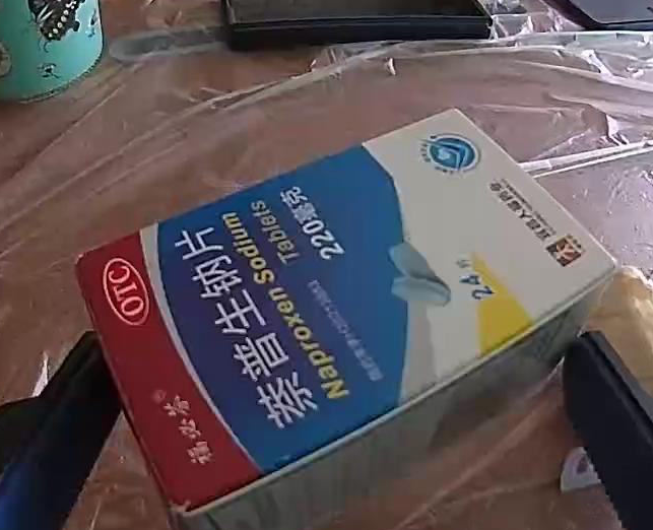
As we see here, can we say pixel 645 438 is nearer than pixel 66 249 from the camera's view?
Yes

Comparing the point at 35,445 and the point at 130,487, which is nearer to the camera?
the point at 35,445

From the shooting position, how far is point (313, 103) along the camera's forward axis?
297mm

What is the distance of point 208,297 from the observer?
8.8 centimetres

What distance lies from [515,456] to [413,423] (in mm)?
126

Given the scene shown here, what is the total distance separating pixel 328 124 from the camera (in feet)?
0.947

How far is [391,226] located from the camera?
0.097m

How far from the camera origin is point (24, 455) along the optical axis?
7.9 centimetres

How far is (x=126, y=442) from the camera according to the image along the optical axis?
0.188m

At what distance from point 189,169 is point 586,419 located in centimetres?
20.6

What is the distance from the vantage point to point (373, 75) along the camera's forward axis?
0.316 m

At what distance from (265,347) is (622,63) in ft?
1.177

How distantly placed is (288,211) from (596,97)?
289 millimetres

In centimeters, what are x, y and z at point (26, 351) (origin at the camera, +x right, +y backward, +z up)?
(-10.6, -20.3, -3.3)

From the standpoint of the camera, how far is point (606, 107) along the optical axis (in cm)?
31.9

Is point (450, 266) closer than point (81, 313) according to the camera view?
Yes

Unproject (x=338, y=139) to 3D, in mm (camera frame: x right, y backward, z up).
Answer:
(6, -284, 58)

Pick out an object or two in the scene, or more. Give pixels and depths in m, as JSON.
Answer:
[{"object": "dark tablet", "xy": [356, 9], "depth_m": 0.333}, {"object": "phone", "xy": [626, 1], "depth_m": 0.400}]
